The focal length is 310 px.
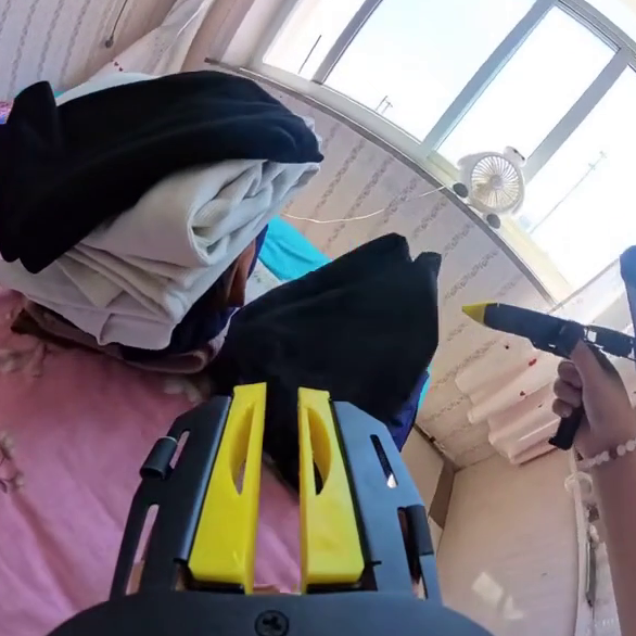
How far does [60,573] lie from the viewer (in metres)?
0.130

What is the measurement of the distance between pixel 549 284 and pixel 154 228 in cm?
131.2

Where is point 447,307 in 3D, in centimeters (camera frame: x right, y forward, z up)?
(53.4, 122.2, 5.8)

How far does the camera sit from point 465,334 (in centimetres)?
122.3

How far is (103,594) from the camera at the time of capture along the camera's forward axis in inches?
5.49

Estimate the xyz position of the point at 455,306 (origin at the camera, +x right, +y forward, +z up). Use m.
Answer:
(0.561, 1.207, 0.063)

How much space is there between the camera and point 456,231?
1.115 meters

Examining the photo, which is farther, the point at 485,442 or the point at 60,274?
the point at 485,442

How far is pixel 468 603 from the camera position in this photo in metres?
0.655

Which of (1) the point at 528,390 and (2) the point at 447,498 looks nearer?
(1) the point at 528,390

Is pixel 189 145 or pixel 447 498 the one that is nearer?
pixel 189 145

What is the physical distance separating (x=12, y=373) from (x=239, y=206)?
30.4 centimetres

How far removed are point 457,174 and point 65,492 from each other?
4.594 ft

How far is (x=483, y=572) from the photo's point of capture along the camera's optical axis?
743 millimetres

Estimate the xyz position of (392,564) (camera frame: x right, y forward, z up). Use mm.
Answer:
(19, 52, -53)

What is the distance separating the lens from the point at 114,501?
20.4cm

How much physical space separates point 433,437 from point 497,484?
42.1 cm

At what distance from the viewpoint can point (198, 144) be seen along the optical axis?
0.624 ft

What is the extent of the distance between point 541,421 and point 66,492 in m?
1.377

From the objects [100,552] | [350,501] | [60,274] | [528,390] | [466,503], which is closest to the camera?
[350,501]

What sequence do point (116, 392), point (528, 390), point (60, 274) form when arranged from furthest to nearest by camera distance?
point (528, 390) → point (116, 392) → point (60, 274)

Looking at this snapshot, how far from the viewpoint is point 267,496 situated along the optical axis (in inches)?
11.64

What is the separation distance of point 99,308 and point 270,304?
0.223 m
